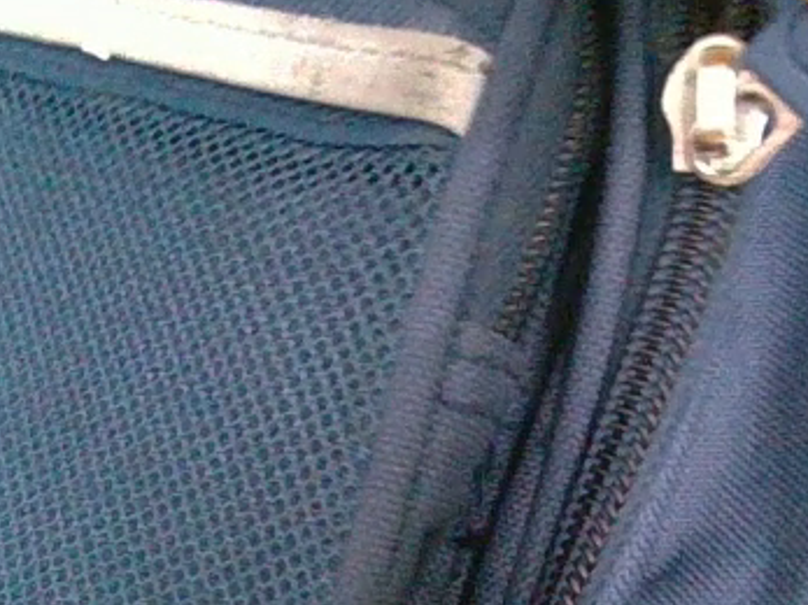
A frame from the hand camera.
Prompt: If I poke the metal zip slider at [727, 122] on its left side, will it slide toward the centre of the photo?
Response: no

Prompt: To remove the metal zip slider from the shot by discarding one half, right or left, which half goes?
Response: right

